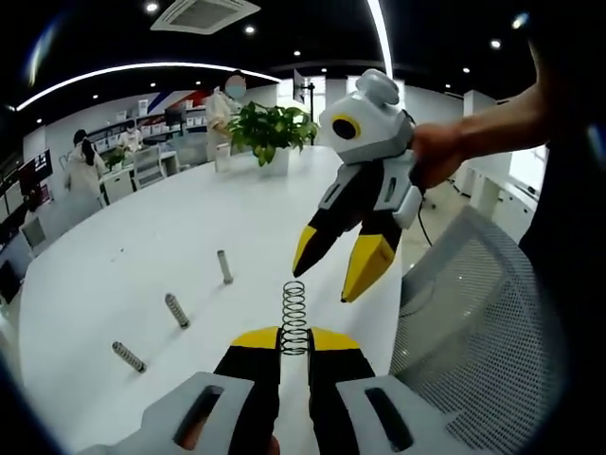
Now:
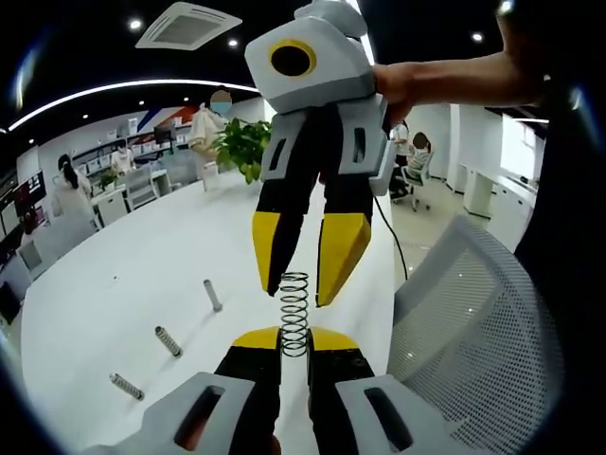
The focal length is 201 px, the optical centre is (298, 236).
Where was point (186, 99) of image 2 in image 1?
[198, 82]
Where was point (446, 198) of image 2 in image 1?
[452, 199]
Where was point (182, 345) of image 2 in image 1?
[189, 316]
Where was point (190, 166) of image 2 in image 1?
[200, 148]
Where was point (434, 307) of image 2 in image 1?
[440, 293]
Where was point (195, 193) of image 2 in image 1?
[205, 174]
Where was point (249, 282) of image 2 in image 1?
[263, 258]
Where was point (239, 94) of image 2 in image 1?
[254, 80]
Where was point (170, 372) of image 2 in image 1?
[176, 343]
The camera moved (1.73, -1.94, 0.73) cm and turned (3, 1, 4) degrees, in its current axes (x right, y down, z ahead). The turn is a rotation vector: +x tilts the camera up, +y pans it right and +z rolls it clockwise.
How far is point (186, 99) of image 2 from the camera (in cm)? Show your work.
Same point in image 1: (198, 82)
Lens distortion: too large to triangulate
Depth ≈ 421.9 cm
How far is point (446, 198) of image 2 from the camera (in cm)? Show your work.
Same point in image 1: (452, 199)
Lens distortion: too large to triangulate
Depth ≈ 328.4 cm
